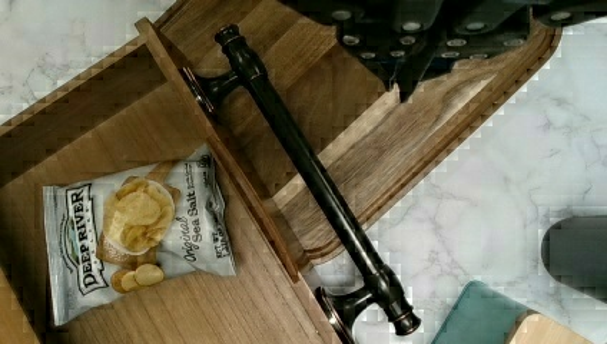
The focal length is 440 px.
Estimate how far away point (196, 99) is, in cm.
37.8
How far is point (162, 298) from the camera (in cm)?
45.2
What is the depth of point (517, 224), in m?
0.453
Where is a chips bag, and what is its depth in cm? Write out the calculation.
Location: (135, 225)
Edges: (48, 256), (222, 213)
Size in the image = sqrt((222 - 48)**2 + (256 - 213)**2) = 179 px
Actual size ~ 16.0 cm
Depth = focal length * actual size / size in the image = 440 * 16.0 / 179 = 39.3 cm
